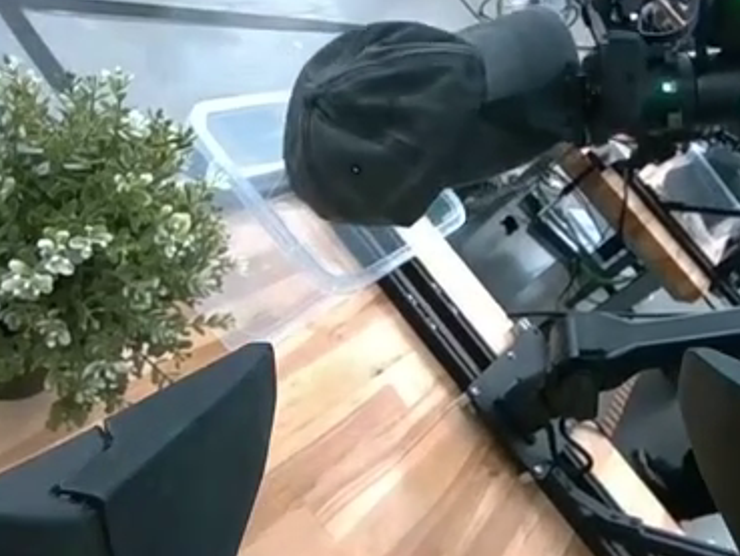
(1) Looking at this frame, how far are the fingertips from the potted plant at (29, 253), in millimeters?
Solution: 295 mm
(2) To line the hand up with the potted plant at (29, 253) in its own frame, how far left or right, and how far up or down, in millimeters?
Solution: left 210 mm, then down 46 mm
